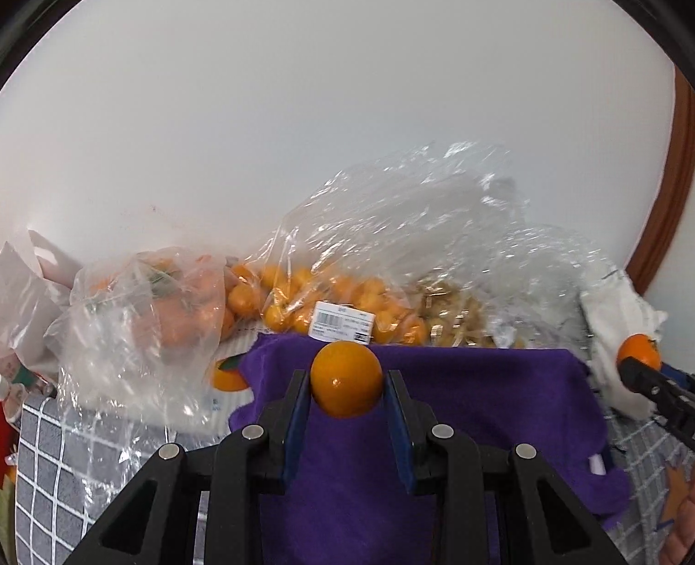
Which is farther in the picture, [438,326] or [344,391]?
[438,326]

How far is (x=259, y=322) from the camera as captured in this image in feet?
0.954

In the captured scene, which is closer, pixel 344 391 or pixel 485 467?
pixel 485 467

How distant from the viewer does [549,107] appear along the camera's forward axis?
0.238 metres

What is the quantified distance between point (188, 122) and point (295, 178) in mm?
142

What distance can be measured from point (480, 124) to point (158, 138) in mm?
365

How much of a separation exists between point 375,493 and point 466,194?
30.3 centimetres

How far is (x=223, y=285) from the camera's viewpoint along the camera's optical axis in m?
0.252

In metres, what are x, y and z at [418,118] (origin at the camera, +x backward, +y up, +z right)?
(-0.259, 0.176, 0.075)

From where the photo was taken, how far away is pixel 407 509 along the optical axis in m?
0.152

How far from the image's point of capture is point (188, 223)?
305mm

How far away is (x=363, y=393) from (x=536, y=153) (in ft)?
1.194

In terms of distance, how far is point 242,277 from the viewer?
0.293 metres

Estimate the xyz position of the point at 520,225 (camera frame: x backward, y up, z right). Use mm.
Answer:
(-296, 74, 211)

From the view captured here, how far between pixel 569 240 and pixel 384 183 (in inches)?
9.58

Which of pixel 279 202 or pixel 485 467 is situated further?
pixel 279 202

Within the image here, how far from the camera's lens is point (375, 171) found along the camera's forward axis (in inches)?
9.42

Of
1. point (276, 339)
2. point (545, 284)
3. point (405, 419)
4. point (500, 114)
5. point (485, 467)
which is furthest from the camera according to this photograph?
point (545, 284)

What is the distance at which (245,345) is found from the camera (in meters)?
0.265

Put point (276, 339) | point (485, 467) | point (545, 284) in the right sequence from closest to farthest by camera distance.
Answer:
1. point (485, 467)
2. point (276, 339)
3. point (545, 284)

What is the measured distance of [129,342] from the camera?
0.179 metres

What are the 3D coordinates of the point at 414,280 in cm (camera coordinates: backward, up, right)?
(-30.6, 0.3, 7.4)

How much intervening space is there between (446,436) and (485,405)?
199mm
